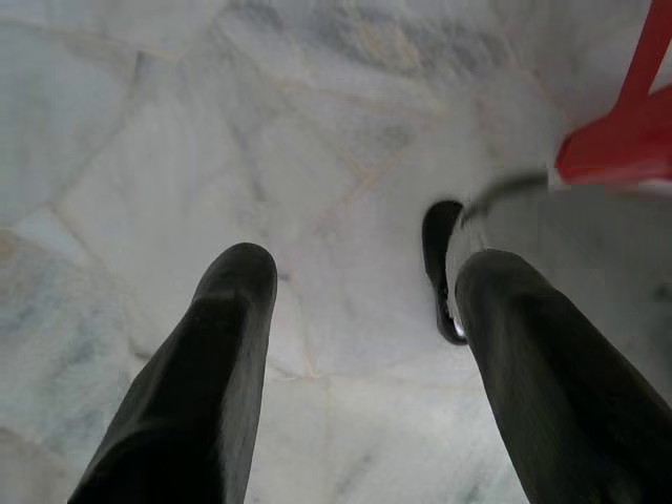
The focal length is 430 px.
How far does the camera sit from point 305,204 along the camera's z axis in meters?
0.623

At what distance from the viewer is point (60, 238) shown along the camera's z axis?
677 mm

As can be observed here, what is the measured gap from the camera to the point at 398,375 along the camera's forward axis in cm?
63.3

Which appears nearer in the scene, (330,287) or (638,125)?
(638,125)

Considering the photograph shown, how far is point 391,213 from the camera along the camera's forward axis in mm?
609

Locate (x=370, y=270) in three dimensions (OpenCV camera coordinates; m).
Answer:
(0.045, 0.024, 0.622)

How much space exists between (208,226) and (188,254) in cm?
5.5

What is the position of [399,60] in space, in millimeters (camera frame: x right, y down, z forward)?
(83, -265, 585)

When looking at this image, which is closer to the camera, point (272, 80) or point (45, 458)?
point (272, 80)

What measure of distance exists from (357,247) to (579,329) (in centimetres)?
55.4

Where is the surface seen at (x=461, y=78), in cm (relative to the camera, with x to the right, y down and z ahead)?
(16.6, -23.8, 57.8)

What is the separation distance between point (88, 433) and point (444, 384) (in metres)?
0.583

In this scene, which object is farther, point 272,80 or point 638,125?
point 272,80

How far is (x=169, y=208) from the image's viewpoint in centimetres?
64.9

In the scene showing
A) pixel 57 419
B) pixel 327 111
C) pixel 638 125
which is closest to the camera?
pixel 638 125

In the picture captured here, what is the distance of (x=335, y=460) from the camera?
0.659 metres

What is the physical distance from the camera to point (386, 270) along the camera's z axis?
0.619 m

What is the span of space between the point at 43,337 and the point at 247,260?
773 millimetres

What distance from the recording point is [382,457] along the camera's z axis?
64.9cm

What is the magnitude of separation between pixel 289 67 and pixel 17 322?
0.601 meters

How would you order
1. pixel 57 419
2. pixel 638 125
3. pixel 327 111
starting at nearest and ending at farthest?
1. pixel 638 125
2. pixel 327 111
3. pixel 57 419

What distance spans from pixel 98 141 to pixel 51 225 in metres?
0.155

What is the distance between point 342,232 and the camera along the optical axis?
0.620 metres
